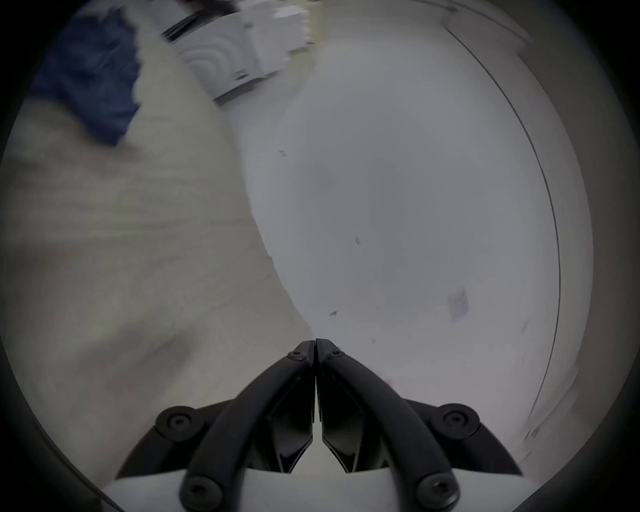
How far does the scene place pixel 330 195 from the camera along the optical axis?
103.6cm

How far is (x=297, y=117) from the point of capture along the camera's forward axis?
1007 mm

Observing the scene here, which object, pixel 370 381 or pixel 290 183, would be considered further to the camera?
pixel 290 183

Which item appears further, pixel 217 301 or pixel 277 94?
pixel 277 94

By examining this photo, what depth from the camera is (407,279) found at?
1.059 meters

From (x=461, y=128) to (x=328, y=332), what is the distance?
1685mm

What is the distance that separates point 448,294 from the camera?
1.059m

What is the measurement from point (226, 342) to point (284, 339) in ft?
1.189

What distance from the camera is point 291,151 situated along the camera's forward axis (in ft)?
3.358

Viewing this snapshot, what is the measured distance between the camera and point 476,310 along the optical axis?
1.063 metres

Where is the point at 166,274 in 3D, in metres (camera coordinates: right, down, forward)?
(-0.279, 0.033, 0.282)

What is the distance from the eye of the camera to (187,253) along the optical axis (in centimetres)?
35.8

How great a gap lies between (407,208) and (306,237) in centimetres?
60.3

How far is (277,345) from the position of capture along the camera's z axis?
24.42 inches

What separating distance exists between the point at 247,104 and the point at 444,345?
2144mm

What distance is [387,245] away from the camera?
1.047m

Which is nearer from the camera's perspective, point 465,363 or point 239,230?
point 239,230

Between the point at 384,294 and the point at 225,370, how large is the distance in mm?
934

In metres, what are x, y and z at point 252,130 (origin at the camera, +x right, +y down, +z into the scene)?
(-0.428, -0.792, 1.019)

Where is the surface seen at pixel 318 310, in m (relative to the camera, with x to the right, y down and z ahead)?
(-0.007, 0.309, 1.084)

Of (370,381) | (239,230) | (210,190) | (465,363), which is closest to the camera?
(370,381)

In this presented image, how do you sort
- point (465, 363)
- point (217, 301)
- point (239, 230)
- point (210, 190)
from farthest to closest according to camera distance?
point (465, 363)
point (239, 230)
point (210, 190)
point (217, 301)

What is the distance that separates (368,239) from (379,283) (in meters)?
0.257
